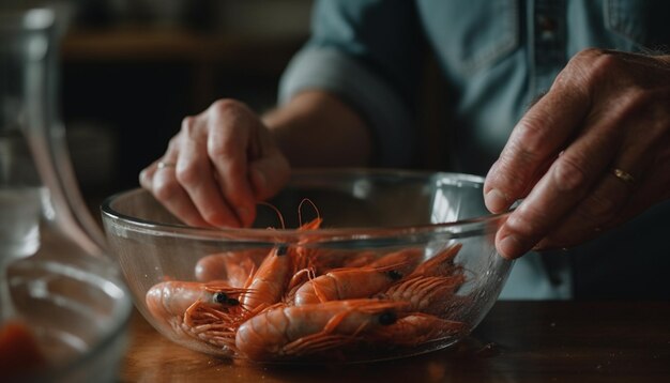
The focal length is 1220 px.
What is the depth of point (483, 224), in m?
0.74
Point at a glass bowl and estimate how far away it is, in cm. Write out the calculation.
Location: (317, 269)
Edges: (124, 275), (509, 262)
Apparent span = √((509 − 124)² + (275 − 262)²) = 385 px
True span ≈ 23.7 cm
Distance from the camera = focal length × true span ÷ apparent span = 1220 × 23.7 ÷ 385 = 75.1 cm
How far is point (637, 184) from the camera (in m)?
0.78
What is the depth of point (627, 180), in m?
0.77
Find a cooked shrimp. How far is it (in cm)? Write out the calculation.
Location: (313, 327)
Edges: (235, 342), (402, 306)
Apparent span = √((402 − 235)² + (342 − 306)²) = 171 px
True span ≈ 9.9 cm
Distance from the camera = focal length × true span ÷ apparent span = 1220 × 9.9 ÷ 171 = 70.6 cm
